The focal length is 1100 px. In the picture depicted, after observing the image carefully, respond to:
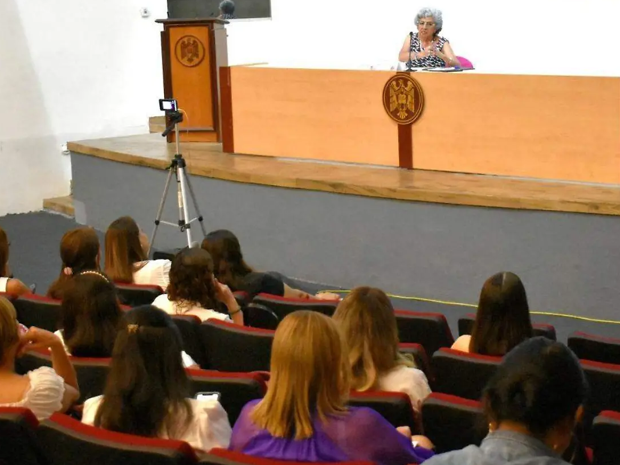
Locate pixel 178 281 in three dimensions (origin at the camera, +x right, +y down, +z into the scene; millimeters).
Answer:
(-493, 185, 4129)

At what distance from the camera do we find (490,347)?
3522 mm

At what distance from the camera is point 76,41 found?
9.21 m

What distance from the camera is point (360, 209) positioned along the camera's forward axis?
658cm

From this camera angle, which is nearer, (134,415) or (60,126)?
(134,415)

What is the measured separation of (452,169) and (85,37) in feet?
12.9

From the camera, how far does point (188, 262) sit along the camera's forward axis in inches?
161

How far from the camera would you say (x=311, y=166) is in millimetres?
7197

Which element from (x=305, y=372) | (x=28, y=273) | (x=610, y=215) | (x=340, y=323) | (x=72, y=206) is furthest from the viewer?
(x=72, y=206)

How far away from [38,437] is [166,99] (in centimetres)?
498

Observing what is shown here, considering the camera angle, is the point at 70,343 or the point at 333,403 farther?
the point at 70,343

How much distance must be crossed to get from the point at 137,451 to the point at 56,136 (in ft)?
23.8

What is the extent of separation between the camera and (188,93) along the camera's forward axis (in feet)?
26.9

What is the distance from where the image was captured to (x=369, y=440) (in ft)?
8.12

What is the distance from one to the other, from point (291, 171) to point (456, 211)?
1321 millimetres

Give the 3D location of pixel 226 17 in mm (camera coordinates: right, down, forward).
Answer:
(-770, -1980, 10160)

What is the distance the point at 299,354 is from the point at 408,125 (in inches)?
178

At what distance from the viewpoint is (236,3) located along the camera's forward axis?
1119 cm

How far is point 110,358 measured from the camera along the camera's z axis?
130 inches

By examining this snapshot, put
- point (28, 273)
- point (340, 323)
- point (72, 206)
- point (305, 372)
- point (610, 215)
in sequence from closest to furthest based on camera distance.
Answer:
point (305, 372) → point (340, 323) → point (610, 215) → point (28, 273) → point (72, 206)

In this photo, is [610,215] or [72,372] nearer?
[72,372]

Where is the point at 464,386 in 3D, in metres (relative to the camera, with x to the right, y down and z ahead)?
(0.47, 0.47, 3.37)

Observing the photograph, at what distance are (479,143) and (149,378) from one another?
4.24 m
